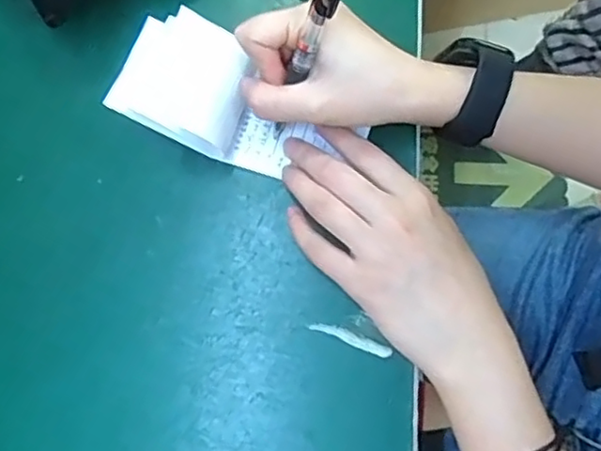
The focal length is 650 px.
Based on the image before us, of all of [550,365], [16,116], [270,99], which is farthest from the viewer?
[550,365]

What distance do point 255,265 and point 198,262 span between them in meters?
0.035

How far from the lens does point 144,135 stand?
414 millimetres

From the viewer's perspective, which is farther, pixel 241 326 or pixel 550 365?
pixel 550 365

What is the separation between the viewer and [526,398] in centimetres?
35.6

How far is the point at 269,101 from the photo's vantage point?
0.362 meters

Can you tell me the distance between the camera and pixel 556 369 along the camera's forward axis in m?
0.491

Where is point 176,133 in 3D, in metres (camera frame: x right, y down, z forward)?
(-0.079, -0.059, 0.406)

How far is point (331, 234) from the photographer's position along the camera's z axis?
37.0 cm

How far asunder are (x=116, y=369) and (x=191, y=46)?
0.201 m

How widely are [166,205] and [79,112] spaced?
0.293 feet

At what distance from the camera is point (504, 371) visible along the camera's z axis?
0.355m

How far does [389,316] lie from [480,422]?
71mm

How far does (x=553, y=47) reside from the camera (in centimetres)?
83.3

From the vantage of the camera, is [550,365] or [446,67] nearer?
[446,67]

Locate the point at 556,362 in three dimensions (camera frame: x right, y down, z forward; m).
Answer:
(0.187, 0.098, 0.492)

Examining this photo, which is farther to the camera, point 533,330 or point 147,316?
point 533,330

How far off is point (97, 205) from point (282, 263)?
0.124m

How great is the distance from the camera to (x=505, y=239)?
0.534 meters

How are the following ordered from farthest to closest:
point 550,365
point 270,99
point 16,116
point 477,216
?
point 477,216 > point 550,365 > point 16,116 > point 270,99

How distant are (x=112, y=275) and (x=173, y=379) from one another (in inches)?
2.86

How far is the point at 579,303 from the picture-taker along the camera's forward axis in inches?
19.36

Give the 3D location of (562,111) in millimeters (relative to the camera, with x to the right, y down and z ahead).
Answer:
(153, -67, 375)
